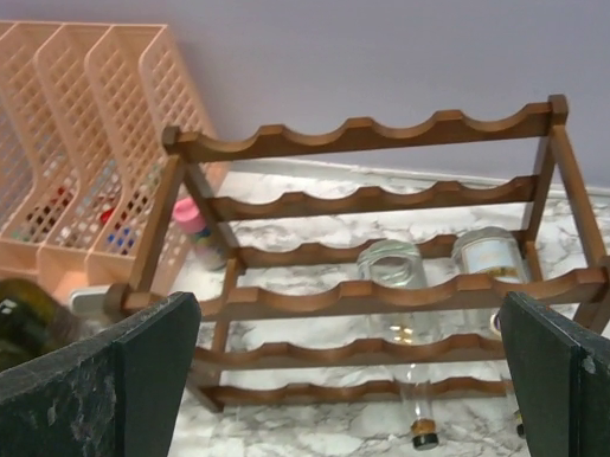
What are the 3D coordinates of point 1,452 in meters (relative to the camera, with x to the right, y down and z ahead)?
(-0.041, 0.031, 0.074)

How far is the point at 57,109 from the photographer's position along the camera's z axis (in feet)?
2.56

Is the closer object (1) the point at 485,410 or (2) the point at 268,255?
(1) the point at 485,410

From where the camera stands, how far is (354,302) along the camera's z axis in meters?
0.43

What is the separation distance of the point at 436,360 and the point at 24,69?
729 mm

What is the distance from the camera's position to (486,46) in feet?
2.04

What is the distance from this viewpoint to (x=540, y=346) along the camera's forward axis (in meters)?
0.11

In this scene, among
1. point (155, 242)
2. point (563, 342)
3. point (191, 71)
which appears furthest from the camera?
point (191, 71)

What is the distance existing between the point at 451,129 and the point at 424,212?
266mm

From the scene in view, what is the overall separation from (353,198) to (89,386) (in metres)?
0.56

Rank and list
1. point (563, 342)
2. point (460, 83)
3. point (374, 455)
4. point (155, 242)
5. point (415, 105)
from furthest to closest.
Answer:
point (415, 105) > point (460, 83) > point (374, 455) > point (155, 242) > point (563, 342)

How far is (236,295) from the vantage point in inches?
17.50

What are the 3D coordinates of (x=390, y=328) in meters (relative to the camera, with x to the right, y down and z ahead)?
(0.106, 0.123, 0.623)

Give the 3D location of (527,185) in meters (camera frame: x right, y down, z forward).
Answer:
(0.267, -0.052, 0.590)

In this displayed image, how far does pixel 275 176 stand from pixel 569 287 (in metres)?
0.59

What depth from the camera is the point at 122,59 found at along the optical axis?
30.31 inches

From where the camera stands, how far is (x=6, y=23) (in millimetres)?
796

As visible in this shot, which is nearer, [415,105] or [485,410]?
[485,410]

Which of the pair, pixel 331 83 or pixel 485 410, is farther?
pixel 331 83

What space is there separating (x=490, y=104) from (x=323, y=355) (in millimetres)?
419

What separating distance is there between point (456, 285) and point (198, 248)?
0.44 metres

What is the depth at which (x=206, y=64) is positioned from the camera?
790 mm

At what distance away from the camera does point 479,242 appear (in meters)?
0.63
